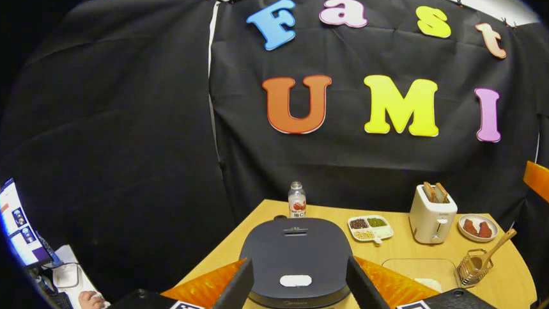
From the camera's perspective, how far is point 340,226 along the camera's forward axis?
66.2 cm

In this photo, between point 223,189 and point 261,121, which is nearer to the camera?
point 261,121

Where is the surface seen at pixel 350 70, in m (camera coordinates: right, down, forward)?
(0.312, -0.427, 0.776)

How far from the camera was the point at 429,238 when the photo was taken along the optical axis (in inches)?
17.39

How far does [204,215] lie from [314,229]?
78.4 cm

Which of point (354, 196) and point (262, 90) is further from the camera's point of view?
point (262, 90)

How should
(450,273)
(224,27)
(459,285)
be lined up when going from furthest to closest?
(224,27), (450,273), (459,285)

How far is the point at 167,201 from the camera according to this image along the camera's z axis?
2.721ft

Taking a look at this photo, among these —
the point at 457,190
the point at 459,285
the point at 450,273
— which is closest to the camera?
the point at 459,285

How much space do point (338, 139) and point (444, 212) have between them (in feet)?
1.781

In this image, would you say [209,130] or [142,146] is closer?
[142,146]

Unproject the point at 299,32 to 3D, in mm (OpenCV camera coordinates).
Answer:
(88, -662, 809)

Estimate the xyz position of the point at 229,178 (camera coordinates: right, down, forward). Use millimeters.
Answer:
(-251, 146, 1090)

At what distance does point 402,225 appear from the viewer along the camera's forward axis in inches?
23.46

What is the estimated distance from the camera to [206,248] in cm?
98.6

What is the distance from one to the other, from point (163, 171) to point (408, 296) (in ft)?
3.092

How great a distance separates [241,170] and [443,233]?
945mm

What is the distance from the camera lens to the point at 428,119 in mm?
681

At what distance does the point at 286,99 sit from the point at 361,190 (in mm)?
580

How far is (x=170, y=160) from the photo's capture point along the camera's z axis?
844 mm

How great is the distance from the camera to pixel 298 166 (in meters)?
0.917

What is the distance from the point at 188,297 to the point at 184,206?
0.933 metres

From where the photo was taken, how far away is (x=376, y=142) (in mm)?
788
